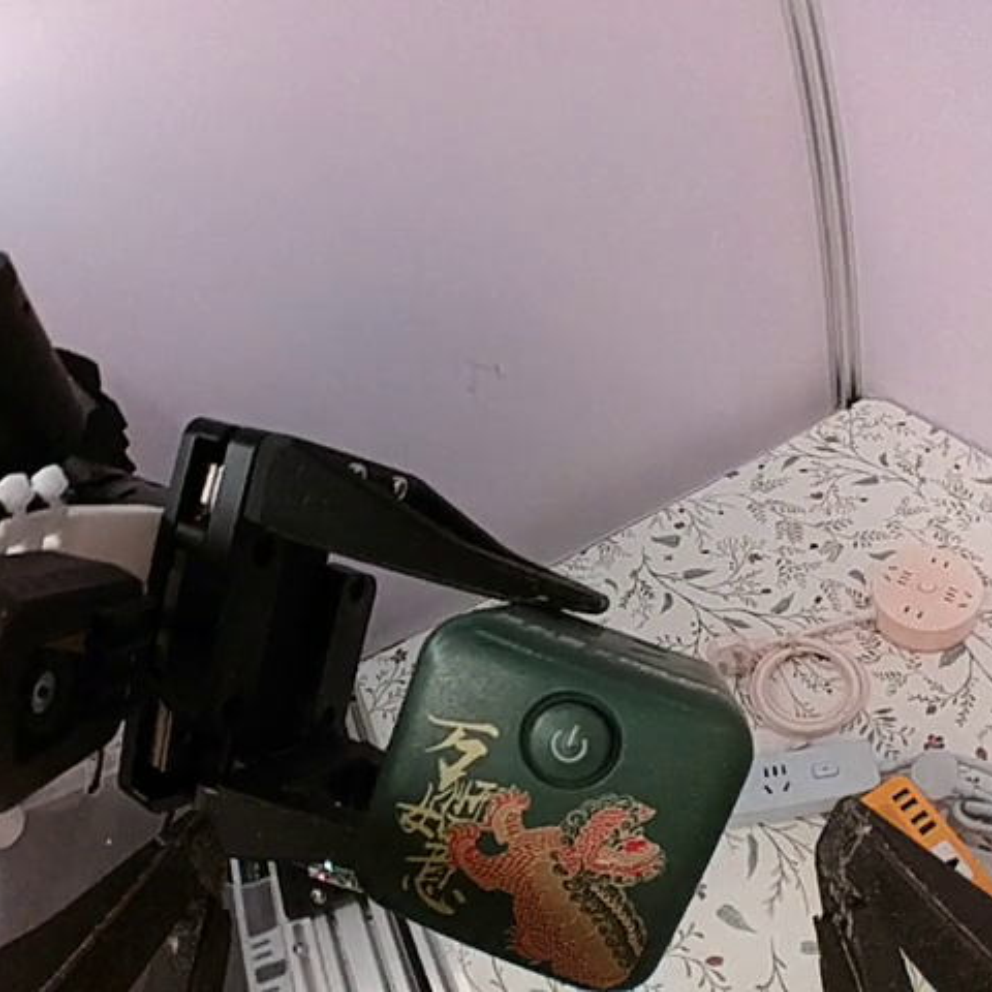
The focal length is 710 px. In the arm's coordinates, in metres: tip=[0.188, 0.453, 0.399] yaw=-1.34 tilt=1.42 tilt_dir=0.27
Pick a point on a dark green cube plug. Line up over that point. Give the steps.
Dark green cube plug: at (571, 759)
Spot straight below the gripper: (536, 878)
Offset right in the image ~ 0.010 m
Offset up in the image ~ 0.013 m
Image right, in the arm's axes = (cos(yaw), sin(yaw)) = (cos(-1.34), sin(-1.34)) = (0.229, -0.973)
Image up, in the arm's axes = (-sin(yaw), cos(yaw)) = (0.973, 0.229)
Move = offset right * image right + offset up * image up = 0.010 * (0.229, -0.973) + 0.013 * (0.973, 0.229) = (0.015, -0.007) m
New position = tip + move = (0.188, 0.453) + (0.015, -0.007) = (0.203, 0.446) m
Length of the move = sqrt(0.015**2 + (-0.007)**2) = 0.017 m
Lined up before moving (within 0.02 m)? 0.017 < 0.02, so yes
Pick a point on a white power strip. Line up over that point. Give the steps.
White power strip: at (794, 784)
Spot straight below the gripper: (536, 878)
Offset right in the image ~ 0.098 m
Offset up in the image ~ 0.201 m
Image right, in the arm's axes = (cos(yaw), sin(yaw)) = (cos(-1.34), sin(-1.34)) = (0.229, -0.973)
Image up, in the arm's axes = (-sin(yaw), cos(yaw)) = (0.973, 0.229)
Move = offset right * image right + offset up * image up = 0.098 * (0.229, -0.973) + 0.201 * (0.973, 0.229) = (0.218, -0.049) m
New position = tip + move = (0.188, 0.453) + (0.218, -0.049) = (0.406, 0.404) m
Length of the move = sqrt(0.218**2 + (-0.049)**2) = 0.223 m
Lined up before moving (within 0.02 m)? 0.223 >= 0.02, so no
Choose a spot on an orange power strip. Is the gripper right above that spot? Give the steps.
Orange power strip: at (895, 796)
Spot straight below the gripper: (536, 878)
Offset right in the image ~ 0.161 m
Offset up in the image ~ 0.167 m
Image right, in the arm's axes = (cos(yaw), sin(yaw)) = (cos(-1.34), sin(-1.34)) = (0.229, -0.973)
Image up, in the arm's axes = (-sin(yaw), cos(yaw)) = (0.973, 0.229)
Move = offset right * image right + offset up * image up = 0.161 * (0.229, -0.973) + 0.167 * (0.973, 0.229) = (0.199, -0.118) m
New position = tip + move = (0.188, 0.453) + (0.199, -0.118) = (0.387, 0.335) m
Length of the move = sqrt(0.199**2 + (-0.118)**2) = 0.231 m
Lined up (within 0.02 m)? 0.231 >= 0.02, so no
